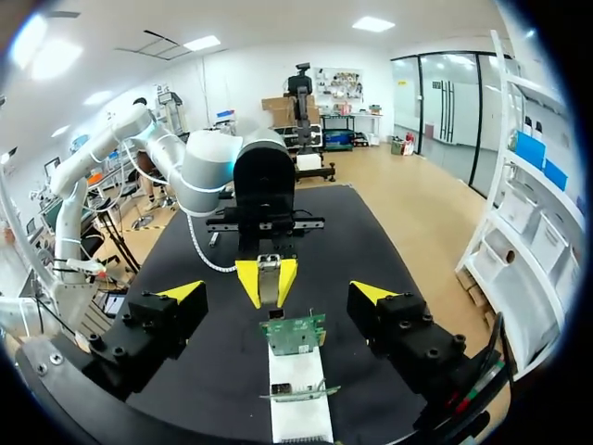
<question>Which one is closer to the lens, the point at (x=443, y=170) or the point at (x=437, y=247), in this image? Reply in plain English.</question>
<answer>When the point at (x=443, y=170) and the point at (x=437, y=247) are compared by distance to the camera, the closer is the point at (x=437, y=247).</answer>
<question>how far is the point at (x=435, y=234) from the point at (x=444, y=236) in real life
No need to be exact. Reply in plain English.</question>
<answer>The distance from the point at (x=444, y=236) to the point at (x=435, y=234) is 0.1m.</answer>
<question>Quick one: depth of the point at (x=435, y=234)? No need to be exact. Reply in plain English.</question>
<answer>In camera coordinates, the point at (x=435, y=234) has a depth of 1.4m.</answer>
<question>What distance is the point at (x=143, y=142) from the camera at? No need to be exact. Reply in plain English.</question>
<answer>From where the picture was taken, the point at (x=143, y=142) is about 0.4m away.</answer>
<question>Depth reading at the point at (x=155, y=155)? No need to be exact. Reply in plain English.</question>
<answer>The camera is separated from the point at (x=155, y=155) by 0.4m.</answer>
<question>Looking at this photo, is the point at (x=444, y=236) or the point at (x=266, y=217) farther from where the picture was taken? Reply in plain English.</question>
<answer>Of the pair the point at (x=444, y=236) and the point at (x=266, y=217), the one farther out is the point at (x=444, y=236).</answer>
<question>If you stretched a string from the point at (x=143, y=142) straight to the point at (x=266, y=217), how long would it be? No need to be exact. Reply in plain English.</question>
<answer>Straight-line distance, the point at (x=143, y=142) to the point at (x=266, y=217): 0.5m.</answer>
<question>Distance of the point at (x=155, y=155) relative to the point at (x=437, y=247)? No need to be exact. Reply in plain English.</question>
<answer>The actual distance between the point at (x=437, y=247) and the point at (x=155, y=155) is close to 1.9m.</answer>
